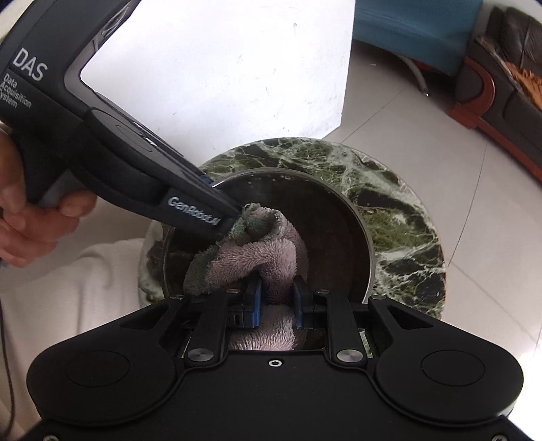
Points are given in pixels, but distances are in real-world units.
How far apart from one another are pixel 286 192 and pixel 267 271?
6.0 centimetres

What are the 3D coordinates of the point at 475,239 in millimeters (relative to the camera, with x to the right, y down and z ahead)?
(768, 69, 751)

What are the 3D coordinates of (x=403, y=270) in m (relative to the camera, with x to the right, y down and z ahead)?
(0.115, 0.044, 0.204)

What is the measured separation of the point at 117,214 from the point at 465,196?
1223mm

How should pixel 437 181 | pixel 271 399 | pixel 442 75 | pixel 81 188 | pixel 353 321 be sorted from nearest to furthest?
pixel 271 399
pixel 353 321
pixel 81 188
pixel 437 181
pixel 442 75

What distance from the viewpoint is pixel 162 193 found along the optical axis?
93 mm

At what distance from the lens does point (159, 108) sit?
0.419 metres

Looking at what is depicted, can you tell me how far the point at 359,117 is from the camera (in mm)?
1110

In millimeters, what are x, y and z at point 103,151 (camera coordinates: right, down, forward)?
(-60, -24, 70)

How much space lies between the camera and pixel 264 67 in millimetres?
549

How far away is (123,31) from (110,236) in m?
0.436

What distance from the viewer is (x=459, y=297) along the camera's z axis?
2.147 ft

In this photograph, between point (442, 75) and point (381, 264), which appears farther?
point (442, 75)

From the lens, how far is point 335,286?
151 mm

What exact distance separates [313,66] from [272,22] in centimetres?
25.2

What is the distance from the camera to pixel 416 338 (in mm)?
61

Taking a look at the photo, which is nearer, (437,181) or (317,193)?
(317,193)

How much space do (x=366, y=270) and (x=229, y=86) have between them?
53.0 centimetres

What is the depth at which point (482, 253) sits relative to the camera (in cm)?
72.0

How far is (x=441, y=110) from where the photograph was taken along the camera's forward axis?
1.157 meters

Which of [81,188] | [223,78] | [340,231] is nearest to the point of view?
[81,188]

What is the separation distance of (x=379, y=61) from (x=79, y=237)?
2007 millimetres
